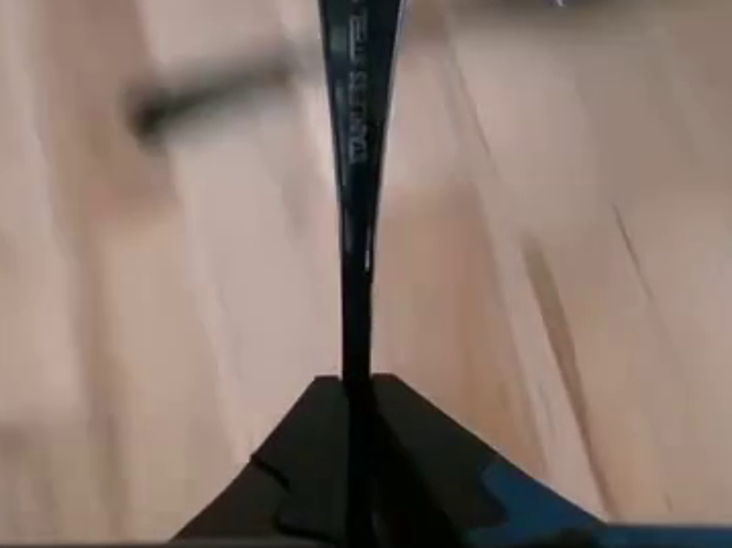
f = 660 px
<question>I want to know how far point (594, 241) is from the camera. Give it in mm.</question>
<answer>167 millimetres</answer>
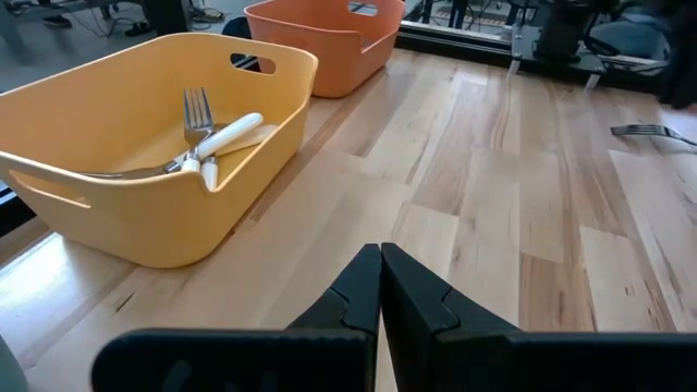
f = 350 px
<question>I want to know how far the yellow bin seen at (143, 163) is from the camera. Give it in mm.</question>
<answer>291 millimetres</answer>
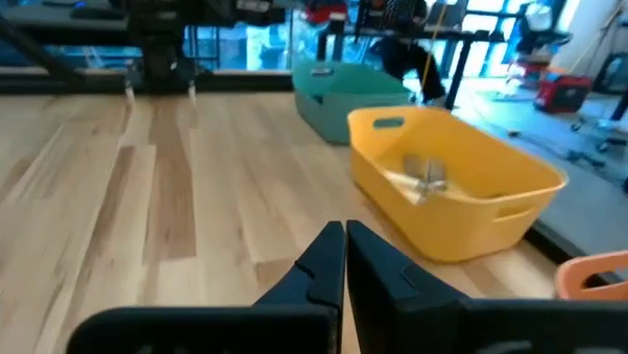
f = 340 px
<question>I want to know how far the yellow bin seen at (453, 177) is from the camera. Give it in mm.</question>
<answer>419 millimetres</answer>
